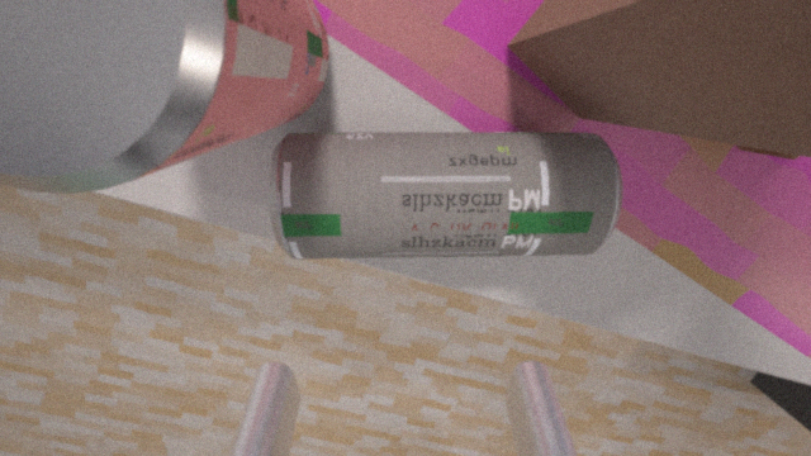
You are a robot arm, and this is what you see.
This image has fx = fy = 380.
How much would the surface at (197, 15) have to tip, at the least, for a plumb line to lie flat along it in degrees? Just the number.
45
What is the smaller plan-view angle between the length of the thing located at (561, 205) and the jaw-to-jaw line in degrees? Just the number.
0
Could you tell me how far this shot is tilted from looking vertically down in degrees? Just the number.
20
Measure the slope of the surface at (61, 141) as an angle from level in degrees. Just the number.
0
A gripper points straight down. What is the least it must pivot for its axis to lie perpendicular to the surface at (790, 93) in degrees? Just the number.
90
